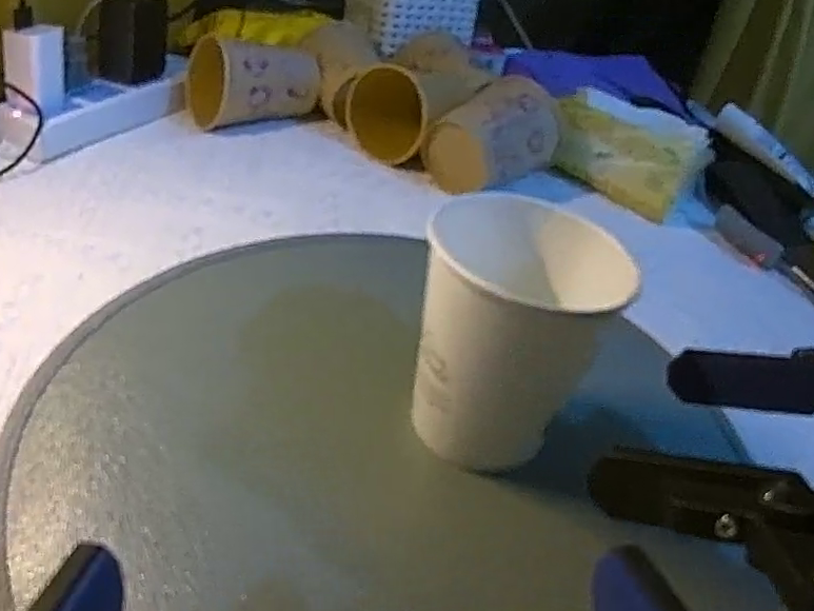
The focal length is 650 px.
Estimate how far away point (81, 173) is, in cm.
37.2
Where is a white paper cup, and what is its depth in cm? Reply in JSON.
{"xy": [500, 331], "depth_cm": 18.3}
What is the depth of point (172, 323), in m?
0.27
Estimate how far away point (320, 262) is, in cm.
32.4
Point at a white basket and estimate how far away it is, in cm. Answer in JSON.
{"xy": [389, 7], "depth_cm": 47.8}
